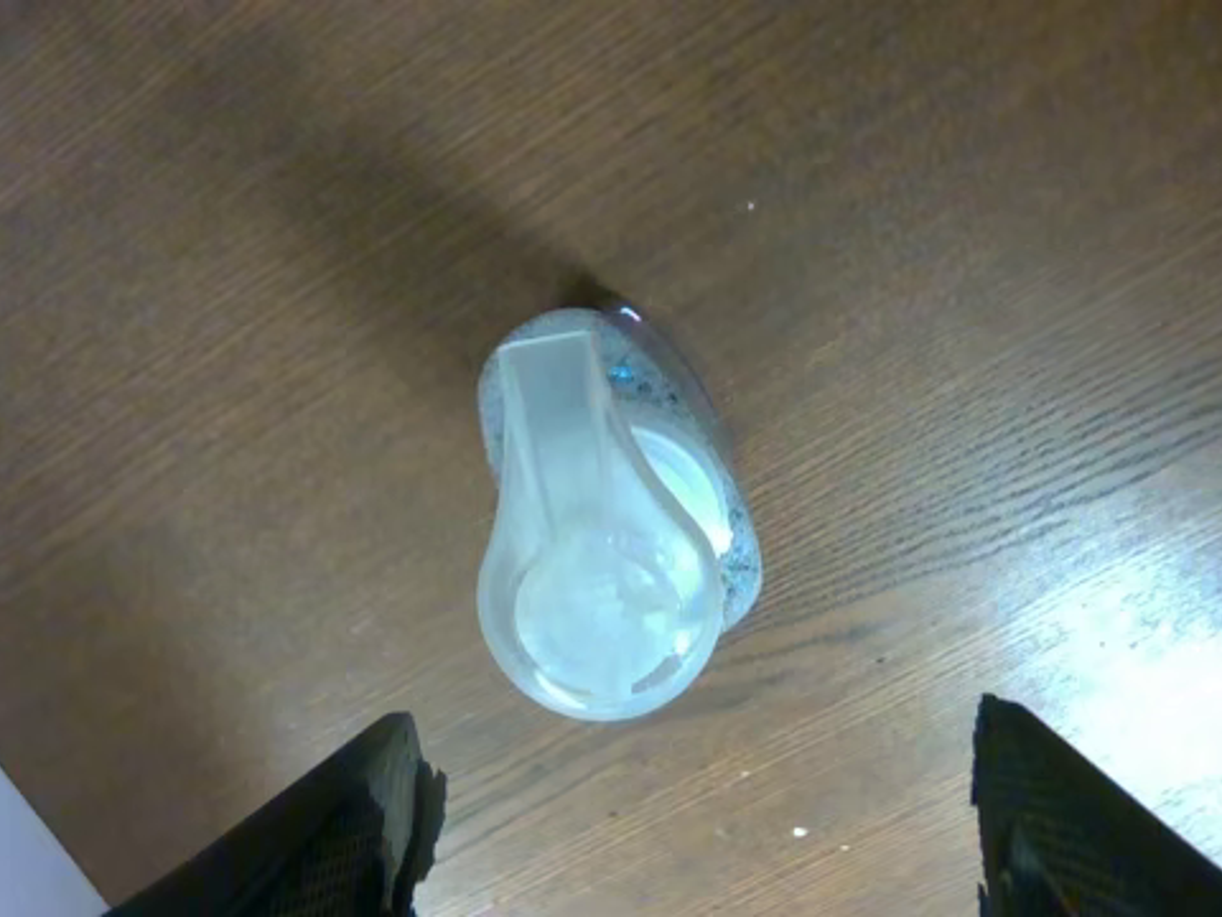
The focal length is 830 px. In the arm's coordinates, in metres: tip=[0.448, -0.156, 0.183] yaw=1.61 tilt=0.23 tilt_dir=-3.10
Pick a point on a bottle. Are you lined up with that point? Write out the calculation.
Bottle: at (625, 561)
Spot straight below the gripper: (663, 665)
Error right in the image ≈ -0.006 m
Error up in the image ≈ 0.016 m
Image right, in the arm's axes = (cos(yaw), sin(yaw)) = (cos(1.61), sin(1.61)) = (-0.039, 0.999)
Image up, in the arm's axes = (-sin(yaw), cos(yaw)) = (-0.999, -0.039)
Move = error right · image right + error up · image up = -0.006 · (-0.039, 0.999) + 0.016 · (-0.999, -0.039) = (-0.016, -0.007) m
Goal = tip + move = (0.448, -0.156) + (-0.016, -0.007) = (0.432, -0.163) m
Distance to move = √((-0.016)² + (-0.007)²) = 0.017 m
Lined up (within 0.02 m)? 0.017 < 0.02, so yes
